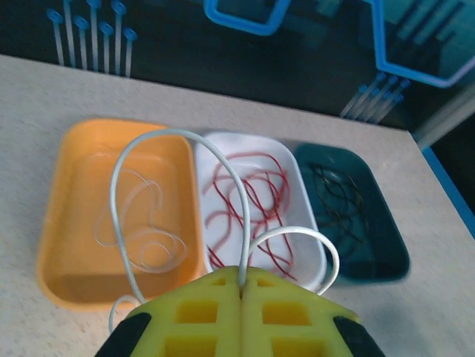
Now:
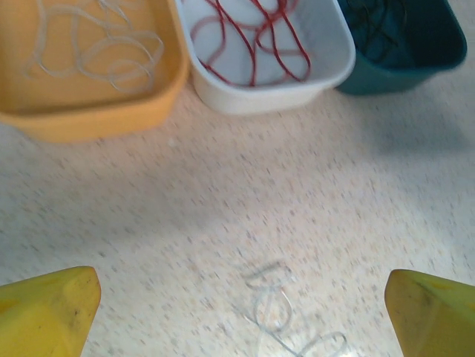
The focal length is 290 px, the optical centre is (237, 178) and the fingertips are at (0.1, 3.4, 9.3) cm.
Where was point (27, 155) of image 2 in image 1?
[58, 317]
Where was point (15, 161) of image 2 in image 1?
[47, 322]
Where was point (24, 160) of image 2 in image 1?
[54, 321]
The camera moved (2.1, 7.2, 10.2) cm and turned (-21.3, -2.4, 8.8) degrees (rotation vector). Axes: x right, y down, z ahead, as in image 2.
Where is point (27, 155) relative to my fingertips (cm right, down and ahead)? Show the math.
Same point in image 1: (58, 317)
Lens distortion: small
Corrected for the turn = (58, 317) rotated by (21.3, 2.4, -8.8) degrees = (105, 219)
Parallax in x = 105 − 27 = 78 px
Pixels from centre = 105 − 237 = -132 px
Depth = (focal length × move right − pixels from centre × move ahead) / parallax = (290 × 2.1 − (-132) × 10.2) / 78 = (609 − (-1346.4)) / 78 = 1955.4 / 78 = 25.1 cm
Right of the camera ≈ -18.4 cm
Down from the camera ≈ -1.9 cm
From the fingertips = (right, down, depth) − fingertips = (-18.4, -1.9, 25.1) − (0.1, 3.4, 9.3) = (-18.5, -5.3, 15.8) cm
If I closed now, would that point be between the fingertips? no
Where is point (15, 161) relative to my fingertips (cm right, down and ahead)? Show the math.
Same point in image 1: (47, 322)
Lens distortion: small
Corrected for the turn = (47, 322) rotated by (21.3, 2.4, -8.8) degrees = (97, 224)
Parallax in x = 97 − 15 = 82 px
Pixels from centre = 97 − 237 = -140 px
Depth = (focal length × move right − pixels from centre × move ahead) / parallax = (290 × 2.1 − (-140) × 10.2) / 82 = (609 − (-1428)) / 82 = 2037 / 82 = 24.8 cm
Right of the camera ≈ -19.2 cm
Down from the camera ≈ -1.4 cm
From the fingertips = (right, down, depth) − fingertips = (-19.2, -1.4, 24.8) − (0.1, 3.4, 9.3) = (-19.3, -4.8, 15.5) cm
If I closed now, would that point be between the fingertips? no
